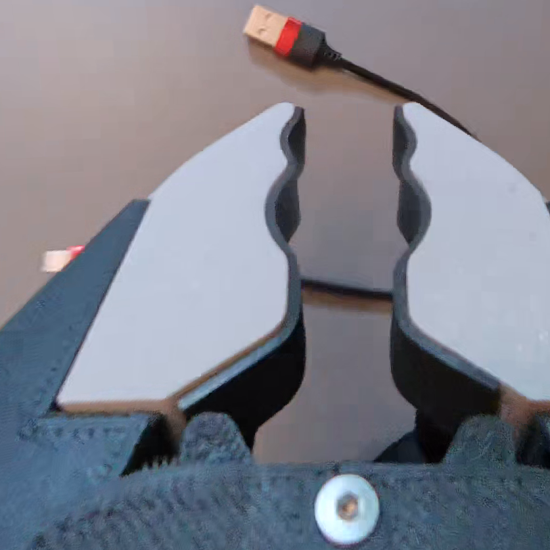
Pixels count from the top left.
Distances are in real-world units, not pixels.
**how far away is point (529, 23) from point (199, 500)**
8.2 inches

**More than 3 inches between the camera and point (169, 185)? (Y/N)**
Y

**Quick one: depth of point (199, 500)?**
2.3 inches

**If I drew a straight line from point (182, 443) to point (420, 334), how long would it be?**
1.2 inches

**Which is nearer to us in this shot, point (363, 61) or point (143, 441)?**
Point (143, 441)

**Looking at this photo, what's the depth of point (182, 443)?**
2.6 inches

